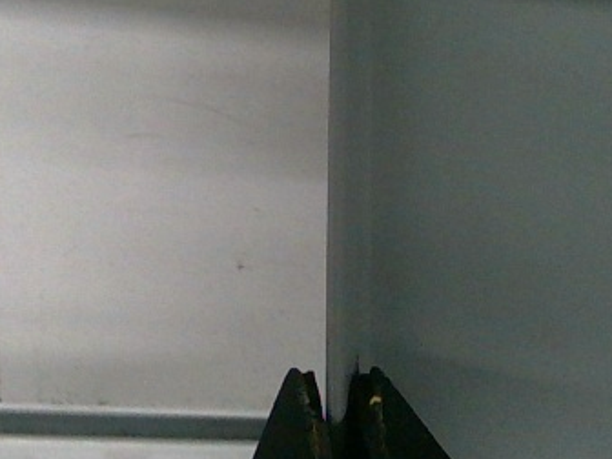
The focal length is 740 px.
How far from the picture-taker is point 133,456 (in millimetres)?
203

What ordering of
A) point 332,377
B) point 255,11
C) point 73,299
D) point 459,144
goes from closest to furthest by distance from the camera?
point 332,377 → point 459,144 → point 73,299 → point 255,11

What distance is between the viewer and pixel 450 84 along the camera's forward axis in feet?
0.391

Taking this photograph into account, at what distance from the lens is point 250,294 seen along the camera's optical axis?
0.719 feet

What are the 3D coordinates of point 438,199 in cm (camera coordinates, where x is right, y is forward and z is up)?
(2.0, 11.4, 0.5)

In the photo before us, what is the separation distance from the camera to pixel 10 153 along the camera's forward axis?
0.221 meters

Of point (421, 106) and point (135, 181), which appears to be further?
point (135, 181)

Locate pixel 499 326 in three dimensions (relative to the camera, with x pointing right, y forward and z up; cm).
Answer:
(2.9, 11.0, -1.4)

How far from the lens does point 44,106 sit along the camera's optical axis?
229mm

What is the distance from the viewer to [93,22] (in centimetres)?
24.4

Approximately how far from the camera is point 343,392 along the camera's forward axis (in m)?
0.092

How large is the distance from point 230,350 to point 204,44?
0.105 m

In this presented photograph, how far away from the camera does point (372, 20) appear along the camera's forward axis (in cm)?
12.2

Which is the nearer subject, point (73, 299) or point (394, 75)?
point (394, 75)

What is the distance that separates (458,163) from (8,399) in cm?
14.5

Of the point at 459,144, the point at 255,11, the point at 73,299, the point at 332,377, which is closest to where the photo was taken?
the point at 332,377

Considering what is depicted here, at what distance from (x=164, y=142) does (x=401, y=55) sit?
0.127 m

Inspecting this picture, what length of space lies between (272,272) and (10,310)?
7.7 centimetres

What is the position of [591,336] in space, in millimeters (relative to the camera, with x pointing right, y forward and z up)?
(43, 114, -16)

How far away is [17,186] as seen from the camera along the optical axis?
218mm

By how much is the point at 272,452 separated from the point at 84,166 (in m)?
0.163

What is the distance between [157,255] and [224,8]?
9.4 centimetres

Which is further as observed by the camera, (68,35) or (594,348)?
(68,35)
